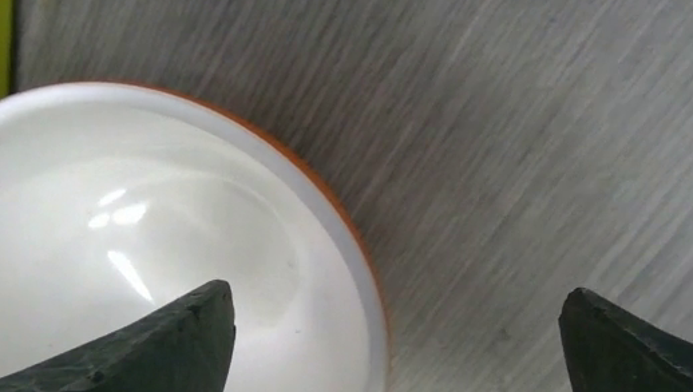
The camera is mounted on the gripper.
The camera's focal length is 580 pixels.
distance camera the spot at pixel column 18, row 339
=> The spot at pixel column 18, row 339 has a depth from the camera of 16.3 cm.
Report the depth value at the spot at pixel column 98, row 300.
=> The camera sees the spot at pixel column 98, row 300 at a depth of 18.0 cm.
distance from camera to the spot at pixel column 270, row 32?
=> Measured from the camera, the spot at pixel column 270, row 32 is 16.7 cm away.
